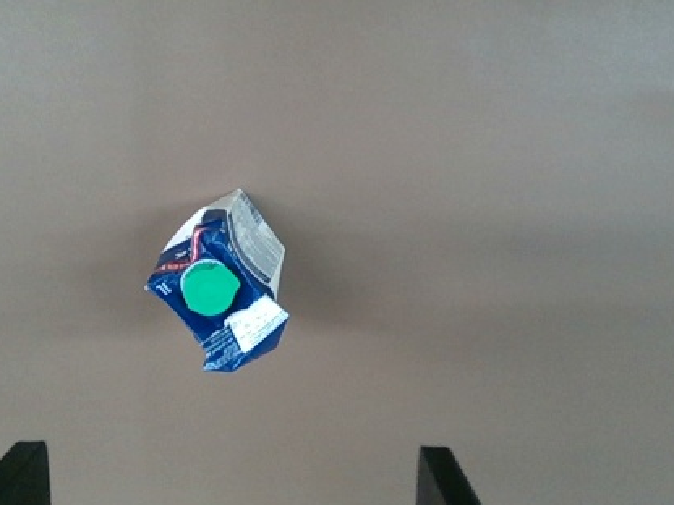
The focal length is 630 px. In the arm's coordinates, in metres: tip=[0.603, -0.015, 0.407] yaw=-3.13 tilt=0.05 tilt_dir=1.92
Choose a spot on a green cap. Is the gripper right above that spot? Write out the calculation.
Green cap: at (209, 287)
Spot straight below the gripper: (254, 272)
Gap right in the picture: about -0.027 m
Gap up in the picture: about -0.006 m
Picture right, in the arm's axes = (cos(yaw), sin(yaw)) = (cos(-3.13), sin(-3.13)) = (-1.000, -0.012)
Picture up, in the arm's axes = (-sin(yaw), cos(yaw)) = (0.012, -1.000)
Move = gap right * picture right + gap up * picture up = -0.027 * (-1.000, -0.012) + (-0.006) * (0.012, -1.000) = (0.027, 0.006) m
Goal = tip + move = (0.603, -0.015) + (0.027, 0.006) = (0.630, -0.009) m
Distance to move = sqrt(0.027^2 + 0.006^2) = 0.028 m
Lined up (within 0.02 m)? 0.028 >= 0.02, so no
